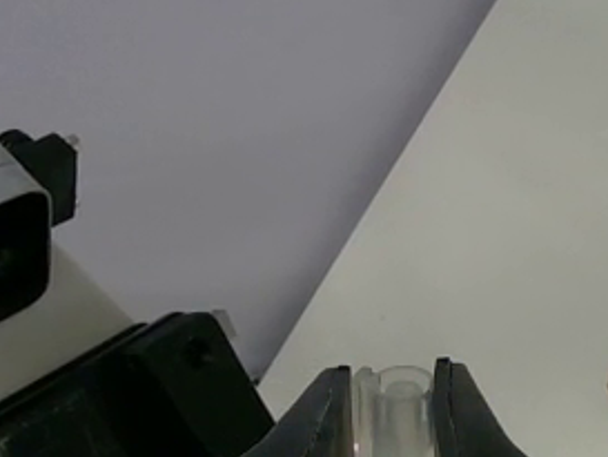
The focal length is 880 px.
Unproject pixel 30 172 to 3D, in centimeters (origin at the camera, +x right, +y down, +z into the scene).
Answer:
(-5.9, -1.2, 20.2)

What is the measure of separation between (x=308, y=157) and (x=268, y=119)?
0.046m

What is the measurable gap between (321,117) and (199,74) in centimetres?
10.1

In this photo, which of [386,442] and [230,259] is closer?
[386,442]

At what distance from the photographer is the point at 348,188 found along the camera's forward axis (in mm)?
735

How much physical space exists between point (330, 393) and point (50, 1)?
0.553 meters

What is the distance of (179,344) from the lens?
0.216 m

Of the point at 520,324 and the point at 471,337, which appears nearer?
the point at 520,324

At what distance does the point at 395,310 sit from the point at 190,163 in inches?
7.83

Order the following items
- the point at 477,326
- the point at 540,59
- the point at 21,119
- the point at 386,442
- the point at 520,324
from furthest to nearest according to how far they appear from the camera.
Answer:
the point at 21,119, the point at 540,59, the point at 477,326, the point at 520,324, the point at 386,442

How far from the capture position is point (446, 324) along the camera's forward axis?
55.6 cm

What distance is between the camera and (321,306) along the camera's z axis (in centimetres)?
71.1

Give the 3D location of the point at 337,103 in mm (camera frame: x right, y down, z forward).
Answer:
(28, -98, 705)

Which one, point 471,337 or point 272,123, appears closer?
point 471,337

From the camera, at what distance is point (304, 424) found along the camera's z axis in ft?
0.375

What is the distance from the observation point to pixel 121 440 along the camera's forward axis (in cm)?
20.0

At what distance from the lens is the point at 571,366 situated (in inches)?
17.56

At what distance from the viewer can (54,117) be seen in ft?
2.147

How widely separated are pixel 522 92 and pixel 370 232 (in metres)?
0.167

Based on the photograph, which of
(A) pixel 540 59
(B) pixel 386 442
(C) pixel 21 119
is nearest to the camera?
(B) pixel 386 442

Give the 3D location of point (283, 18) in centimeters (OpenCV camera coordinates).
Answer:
(-1.3, -15.5, 66.9)

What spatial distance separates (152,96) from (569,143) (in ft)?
1.006

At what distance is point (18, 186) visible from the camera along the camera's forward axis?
19.5cm
